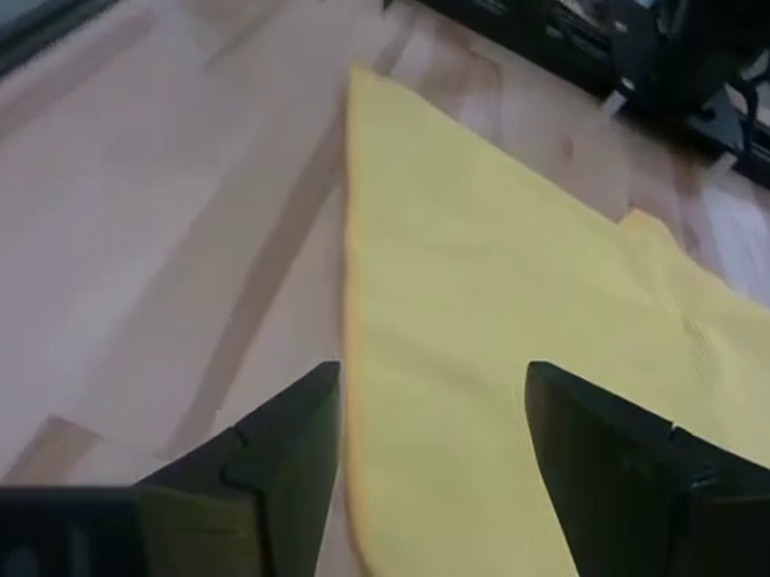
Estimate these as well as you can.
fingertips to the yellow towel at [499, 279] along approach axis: 5.8in
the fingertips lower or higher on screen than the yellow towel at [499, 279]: lower
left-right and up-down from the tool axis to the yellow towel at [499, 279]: right: 1.8in, down: 1.2in
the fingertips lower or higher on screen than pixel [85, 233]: lower
